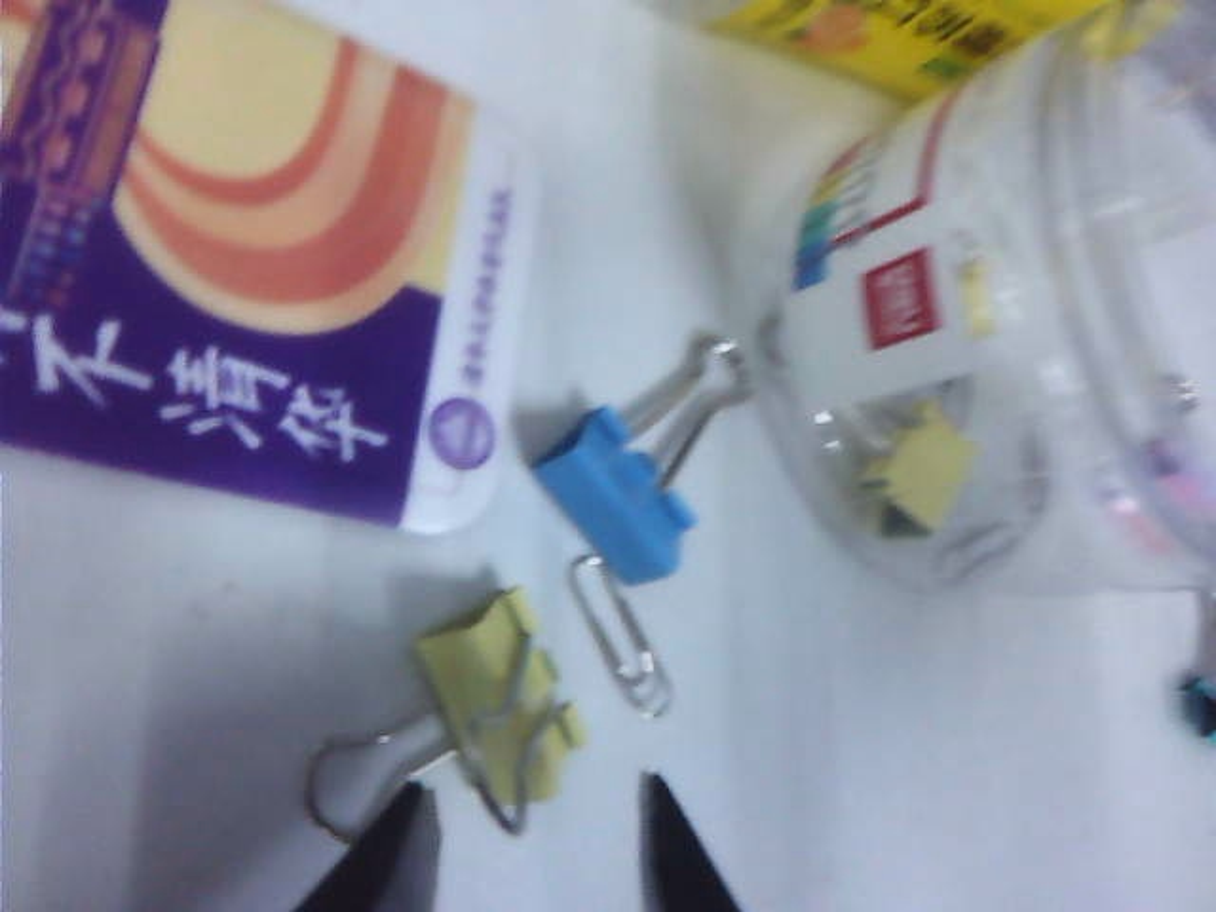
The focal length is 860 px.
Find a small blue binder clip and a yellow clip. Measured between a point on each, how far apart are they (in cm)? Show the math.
Small blue binder clip: pixel (614, 493), depth ≈ 13.0 cm
Yellow clip: pixel (922, 475), depth ≈ 14.7 cm
Gap across the image ≈ 5.2 cm
Depth gap = 14.7 − 13.0 = 1.7 cm
Straight-line distance = √(gap across the image² + depth gap²) = √(5.2² + 1.7²) = 5.5 cm
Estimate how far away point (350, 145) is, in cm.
12.2
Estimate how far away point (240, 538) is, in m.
0.109
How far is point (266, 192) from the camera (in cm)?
11.4
